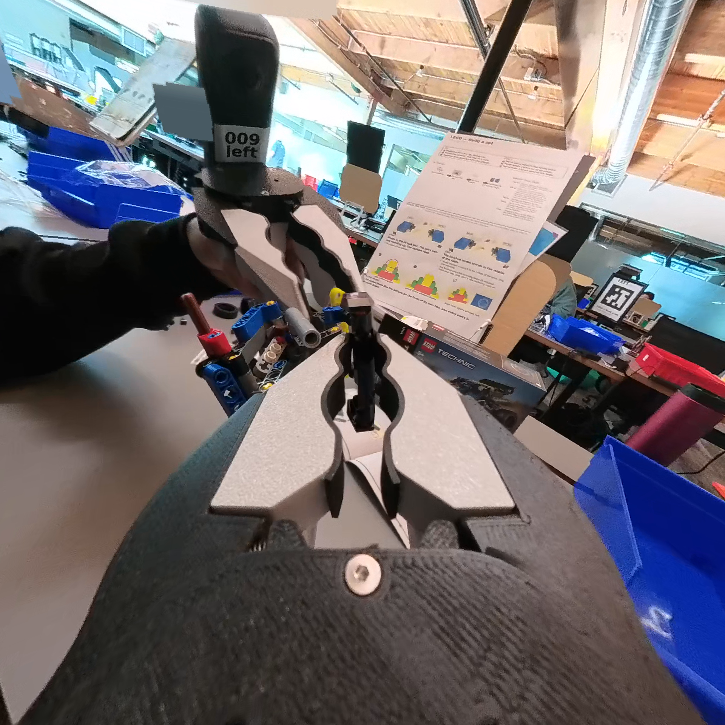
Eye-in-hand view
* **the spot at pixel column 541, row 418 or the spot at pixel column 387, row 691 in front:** The spot at pixel column 387, row 691.
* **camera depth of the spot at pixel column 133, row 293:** 28.3 centimeters.
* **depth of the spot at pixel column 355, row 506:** 32.8 centimeters.
